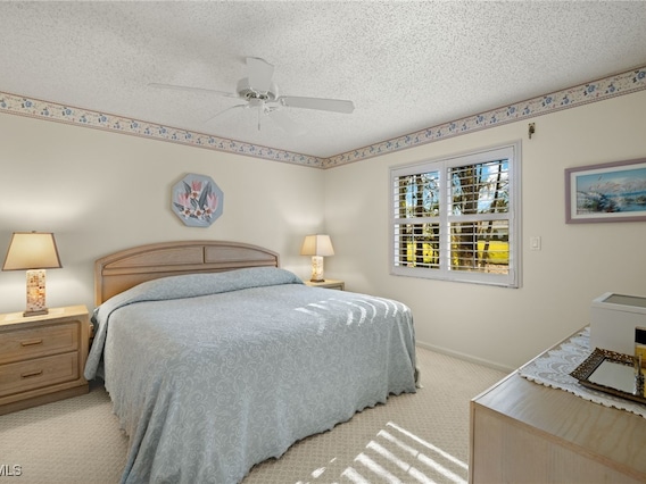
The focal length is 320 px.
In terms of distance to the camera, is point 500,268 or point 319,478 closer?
point 319,478

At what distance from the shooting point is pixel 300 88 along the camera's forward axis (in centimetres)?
256

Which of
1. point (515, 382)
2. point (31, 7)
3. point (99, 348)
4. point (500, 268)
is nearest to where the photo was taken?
point (515, 382)

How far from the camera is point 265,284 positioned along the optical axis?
3546 millimetres

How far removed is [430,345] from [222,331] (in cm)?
264

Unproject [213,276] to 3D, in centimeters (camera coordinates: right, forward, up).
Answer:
(-112, 323, -35)

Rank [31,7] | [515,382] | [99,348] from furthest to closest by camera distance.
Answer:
[99,348], [31,7], [515,382]

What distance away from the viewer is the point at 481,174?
3333 millimetres

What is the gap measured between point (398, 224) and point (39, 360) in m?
3.66

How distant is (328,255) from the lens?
436 centimetres

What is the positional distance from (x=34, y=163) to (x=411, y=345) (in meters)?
3.57

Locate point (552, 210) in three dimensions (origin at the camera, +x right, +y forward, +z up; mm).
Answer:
(1930, 2850, 264)

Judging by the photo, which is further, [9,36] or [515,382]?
[9,36]

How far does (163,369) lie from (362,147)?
364cm

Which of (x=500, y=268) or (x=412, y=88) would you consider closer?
(x=412, y=88)

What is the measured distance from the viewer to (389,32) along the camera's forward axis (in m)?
1.94

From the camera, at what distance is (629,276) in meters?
2.51

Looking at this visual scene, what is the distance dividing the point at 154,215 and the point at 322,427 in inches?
104

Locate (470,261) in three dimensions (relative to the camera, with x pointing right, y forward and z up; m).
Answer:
(1.50, 3.42, -0.20)

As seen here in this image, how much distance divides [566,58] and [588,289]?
172 centimetres

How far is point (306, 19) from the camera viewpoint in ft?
5.91

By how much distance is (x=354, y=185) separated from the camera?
4.51 meters

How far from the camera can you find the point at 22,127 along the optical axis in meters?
2.64
